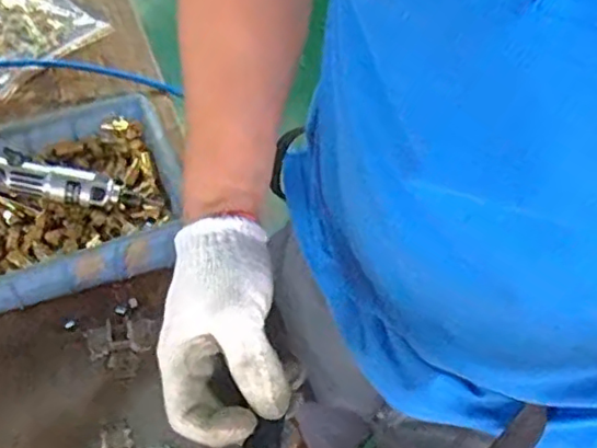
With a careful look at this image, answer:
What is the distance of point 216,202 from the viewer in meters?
0.429

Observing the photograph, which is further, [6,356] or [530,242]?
[6,356]

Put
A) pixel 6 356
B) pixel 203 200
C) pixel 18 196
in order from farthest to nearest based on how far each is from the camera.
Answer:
pixel 18 196 > pixel 6 356 > pixel 203 200

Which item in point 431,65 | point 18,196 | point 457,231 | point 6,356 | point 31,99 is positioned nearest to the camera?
point 431,65

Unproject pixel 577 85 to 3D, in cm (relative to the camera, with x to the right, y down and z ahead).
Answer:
(9.8, -4.8, 26.4)

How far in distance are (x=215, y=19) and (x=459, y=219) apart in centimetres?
20.9

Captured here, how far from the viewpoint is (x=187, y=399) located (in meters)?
0.386

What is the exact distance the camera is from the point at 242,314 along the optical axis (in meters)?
0.386

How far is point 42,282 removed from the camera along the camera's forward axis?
654 mm

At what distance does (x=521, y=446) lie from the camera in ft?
1.664

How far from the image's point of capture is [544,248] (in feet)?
1.086

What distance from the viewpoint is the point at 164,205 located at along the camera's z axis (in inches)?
28.54

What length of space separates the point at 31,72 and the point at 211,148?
0.579m

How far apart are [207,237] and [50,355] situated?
1.123 ft

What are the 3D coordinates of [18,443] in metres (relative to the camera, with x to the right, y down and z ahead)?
(-0.273, 0.213, 0.600)

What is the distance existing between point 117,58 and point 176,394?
68.7 centimetres

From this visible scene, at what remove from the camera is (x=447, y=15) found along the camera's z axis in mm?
293

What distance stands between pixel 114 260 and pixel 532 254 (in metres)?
0.456

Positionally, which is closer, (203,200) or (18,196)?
(203,200)

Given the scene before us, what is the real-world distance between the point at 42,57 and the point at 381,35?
71.3cm

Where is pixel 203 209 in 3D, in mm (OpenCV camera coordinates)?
(-63, -9, 429)

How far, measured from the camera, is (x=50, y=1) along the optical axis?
0.964 m

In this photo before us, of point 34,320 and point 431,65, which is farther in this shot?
point 34,320
